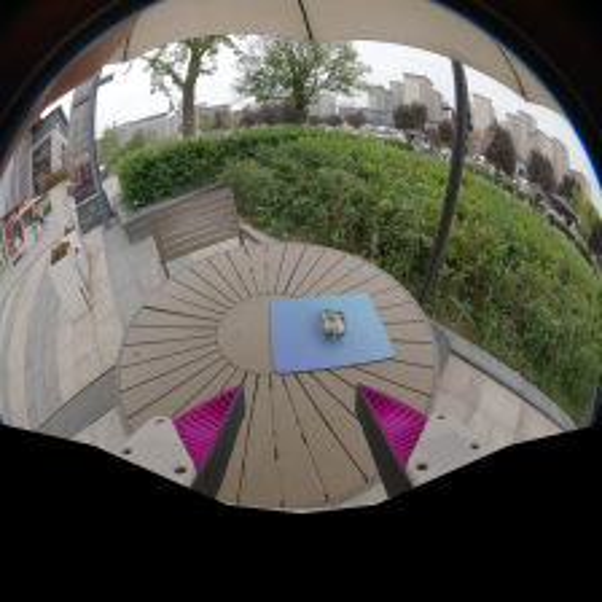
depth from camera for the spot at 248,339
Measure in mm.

The spot at 248,339 sits about 516 millimetres away.

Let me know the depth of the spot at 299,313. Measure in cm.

Around 57.5 centimetres.

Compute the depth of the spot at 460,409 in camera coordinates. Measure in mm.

The spot at 460,409 sits about 1041 millimetres away.

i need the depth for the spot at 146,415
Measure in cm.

Estimated at 35.3 centimetres.

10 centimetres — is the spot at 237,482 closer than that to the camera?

Nope.

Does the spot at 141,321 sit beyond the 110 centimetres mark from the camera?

Nope.

